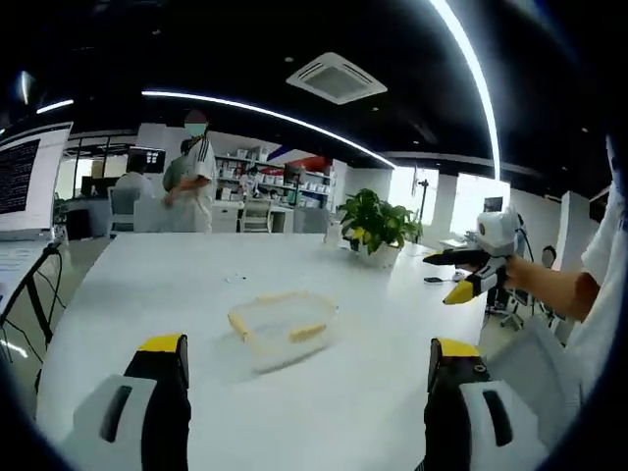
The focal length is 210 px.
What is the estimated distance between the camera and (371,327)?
429 millimetres

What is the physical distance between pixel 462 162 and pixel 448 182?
72.2 cm

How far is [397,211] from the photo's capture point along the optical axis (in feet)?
2.729

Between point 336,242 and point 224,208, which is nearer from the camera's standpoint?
point 336,242

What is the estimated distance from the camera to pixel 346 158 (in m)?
6.375

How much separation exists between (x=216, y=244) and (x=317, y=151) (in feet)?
19.271

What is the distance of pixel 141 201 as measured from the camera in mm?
979

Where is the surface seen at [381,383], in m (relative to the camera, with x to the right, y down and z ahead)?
(0.112, 0.222, 0.261)

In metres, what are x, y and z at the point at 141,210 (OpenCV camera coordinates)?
(-1.073, -0.208, 0.984)

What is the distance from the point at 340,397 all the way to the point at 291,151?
21.232 ft

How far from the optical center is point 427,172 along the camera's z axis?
5.074 metres

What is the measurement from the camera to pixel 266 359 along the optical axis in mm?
290

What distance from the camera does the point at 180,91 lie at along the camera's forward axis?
2592 millimetres

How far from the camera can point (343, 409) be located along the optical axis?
0.209m

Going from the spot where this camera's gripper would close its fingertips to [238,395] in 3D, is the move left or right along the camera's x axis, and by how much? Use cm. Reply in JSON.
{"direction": "left", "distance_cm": 9.1}

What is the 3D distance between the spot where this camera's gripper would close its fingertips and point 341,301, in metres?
0.435

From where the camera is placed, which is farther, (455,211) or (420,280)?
(455,211)

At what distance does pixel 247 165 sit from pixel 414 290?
18.783 feet

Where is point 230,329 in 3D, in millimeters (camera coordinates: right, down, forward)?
(-151, 161, 345)

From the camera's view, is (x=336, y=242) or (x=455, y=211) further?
(x=455, y=211)

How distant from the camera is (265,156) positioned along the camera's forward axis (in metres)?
5.629

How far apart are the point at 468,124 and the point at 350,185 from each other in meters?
4.493

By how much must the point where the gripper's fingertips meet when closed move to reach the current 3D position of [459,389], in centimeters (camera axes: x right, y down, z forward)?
(6.1, 0.7, -7.5)

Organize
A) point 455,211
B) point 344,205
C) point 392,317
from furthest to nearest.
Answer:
1. point 455,211
2. point 344,205
3. point 392,317

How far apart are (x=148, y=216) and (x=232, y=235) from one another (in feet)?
2.041

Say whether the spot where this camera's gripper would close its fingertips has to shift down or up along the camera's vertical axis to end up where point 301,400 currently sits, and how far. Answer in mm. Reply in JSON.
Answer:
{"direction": "down", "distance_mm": 160}

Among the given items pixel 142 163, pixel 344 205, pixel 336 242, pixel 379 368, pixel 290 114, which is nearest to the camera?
pixel 379 368
